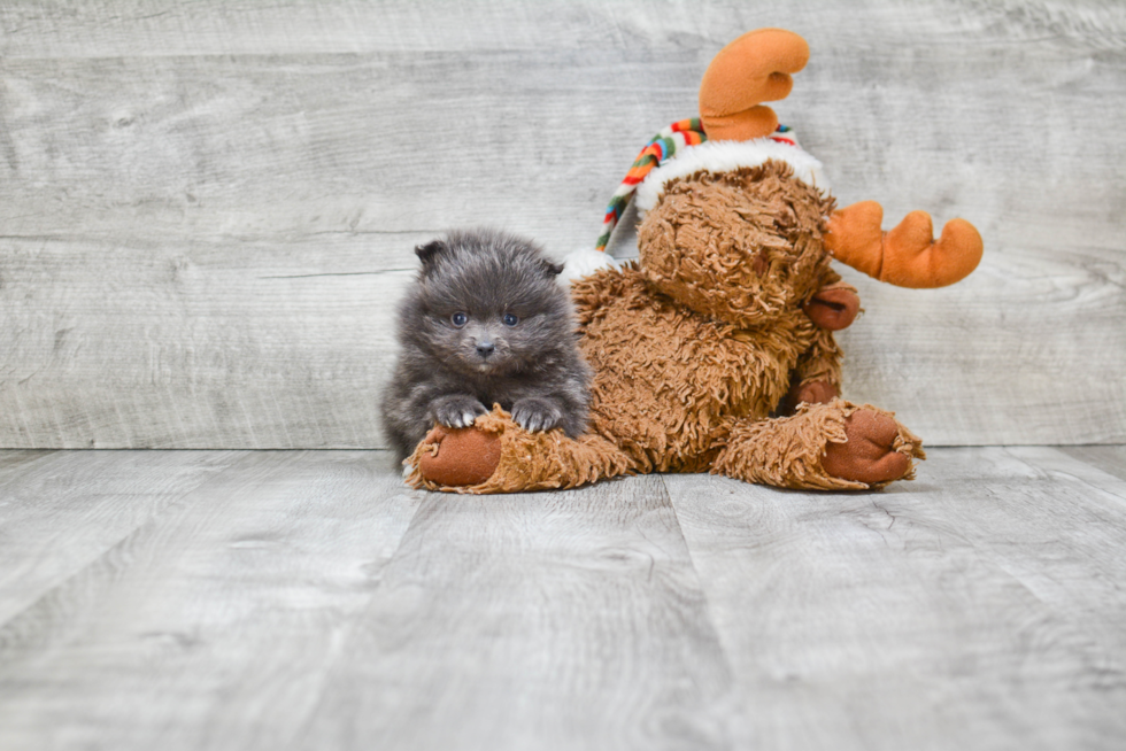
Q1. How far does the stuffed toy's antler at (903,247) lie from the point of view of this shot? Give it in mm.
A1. 721

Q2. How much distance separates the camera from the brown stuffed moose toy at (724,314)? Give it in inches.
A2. 29.4

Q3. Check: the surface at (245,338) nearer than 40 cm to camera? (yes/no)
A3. No.

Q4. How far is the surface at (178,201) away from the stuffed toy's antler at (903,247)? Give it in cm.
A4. 52.8

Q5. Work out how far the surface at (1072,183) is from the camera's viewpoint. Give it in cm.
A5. 86.7

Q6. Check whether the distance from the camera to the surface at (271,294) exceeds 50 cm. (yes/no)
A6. Yes.

